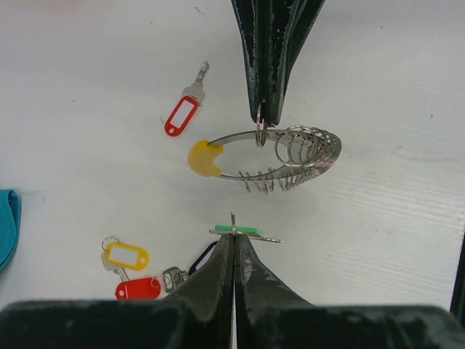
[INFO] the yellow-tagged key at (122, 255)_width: 0.8 in
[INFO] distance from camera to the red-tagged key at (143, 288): 12.3 in
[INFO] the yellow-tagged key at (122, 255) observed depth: 12.8 in
